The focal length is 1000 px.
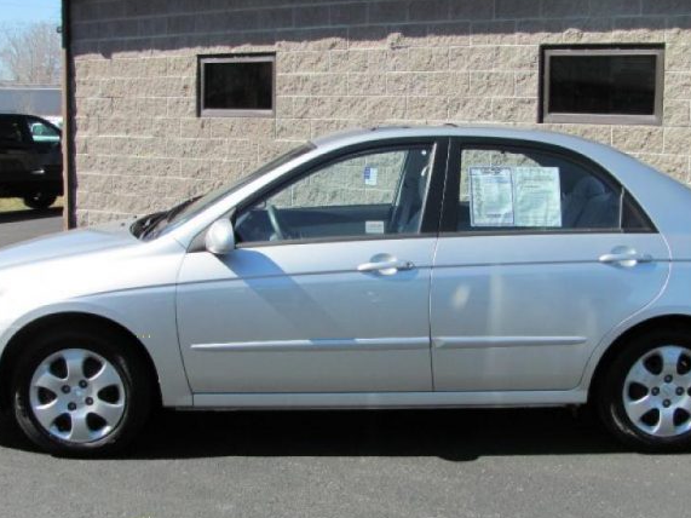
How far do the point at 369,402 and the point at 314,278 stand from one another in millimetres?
692

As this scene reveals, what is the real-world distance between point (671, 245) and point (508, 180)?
874mm

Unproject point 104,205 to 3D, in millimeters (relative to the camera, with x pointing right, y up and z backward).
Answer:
(-2681, 599, -11286)

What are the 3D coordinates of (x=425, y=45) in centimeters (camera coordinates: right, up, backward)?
(69, 185, -872)

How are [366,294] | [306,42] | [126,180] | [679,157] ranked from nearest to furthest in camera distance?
[366,294], [679,157], [306,42], [126,180]

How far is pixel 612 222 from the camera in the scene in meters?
5.07

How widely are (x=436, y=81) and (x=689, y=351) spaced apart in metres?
4.31

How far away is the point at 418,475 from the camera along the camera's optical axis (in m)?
4.84

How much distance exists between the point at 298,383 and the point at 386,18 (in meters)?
4.81

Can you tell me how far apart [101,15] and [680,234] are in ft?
25.9

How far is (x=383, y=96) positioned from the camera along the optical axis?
8979 mm

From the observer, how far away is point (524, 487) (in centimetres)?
468

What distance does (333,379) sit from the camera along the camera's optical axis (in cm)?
498

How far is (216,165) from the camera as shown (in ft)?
33.5

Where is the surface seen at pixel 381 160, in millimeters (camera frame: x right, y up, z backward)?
(188, 509, -5181)

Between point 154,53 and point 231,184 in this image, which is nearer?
point 231,184

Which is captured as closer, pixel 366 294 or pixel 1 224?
pixel 366 294

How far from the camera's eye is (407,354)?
194 inches

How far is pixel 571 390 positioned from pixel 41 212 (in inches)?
594

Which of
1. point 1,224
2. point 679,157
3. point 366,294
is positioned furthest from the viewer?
point 1,224

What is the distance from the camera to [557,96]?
27.1 feet

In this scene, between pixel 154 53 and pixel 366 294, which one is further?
pixel 154 53

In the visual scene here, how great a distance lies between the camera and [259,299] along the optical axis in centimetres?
488
